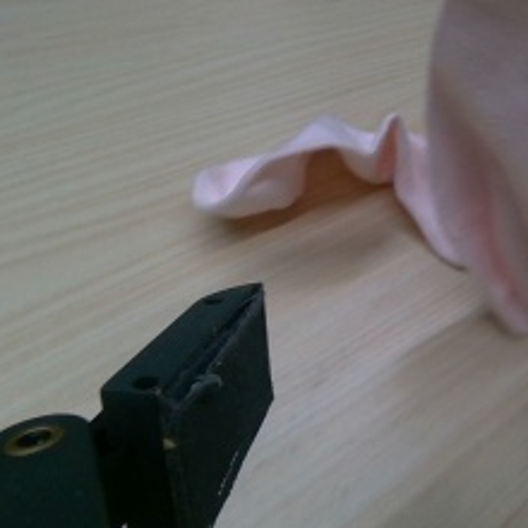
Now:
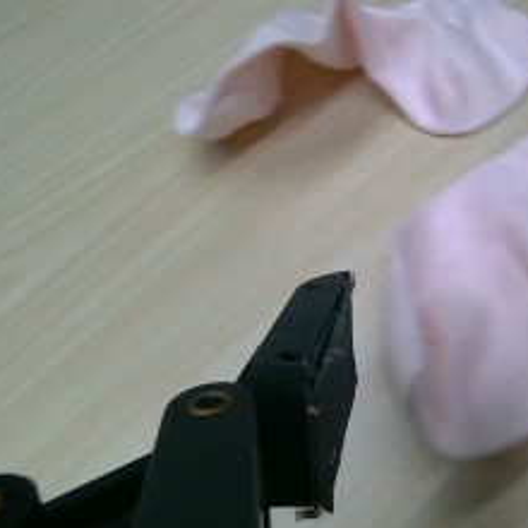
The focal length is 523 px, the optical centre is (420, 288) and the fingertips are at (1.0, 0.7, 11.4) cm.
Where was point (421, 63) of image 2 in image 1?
[450, 197]
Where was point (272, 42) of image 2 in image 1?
[327, 143]
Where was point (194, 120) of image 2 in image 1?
[219, 195]
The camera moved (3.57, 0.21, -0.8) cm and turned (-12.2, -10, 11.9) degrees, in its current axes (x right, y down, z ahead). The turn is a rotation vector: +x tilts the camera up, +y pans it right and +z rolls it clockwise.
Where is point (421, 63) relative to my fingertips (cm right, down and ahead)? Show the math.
In image 1: (450, 197)
Lens distortion: small
Without the rotation = (450, 197) rotated by (12.2, 10, -11.9) degrees = (514, 58)
Shift in x = 514 - 421 = 93 px
Pixels from centre = 514 - 420 = 94 px
Depth = (focal length * move right - pixels from centre * move ahead) / shift = (523 * 3.57 - 94 * (-0.8)) / 93 = (1867.11 - (-75.2)) / 93 = 1942.31 / 93 = 20.9 cm
Right of the camera = (x - centre x) * depth / focal length = (421 - 420) * 20.9 / 523 = 0.0 cm
Down from the camera = (y - centre y) * depth / focal length = (63 - 288) * 20.9 / 523 = -9.0 cm
From the fingertips = (right, down, depth) - fingertips = (0.0, -9.0, 20.9) - (1.0, 0.7, 11.4) = (-1.0, -9.7, 9.5) cm
Between the fingers? no
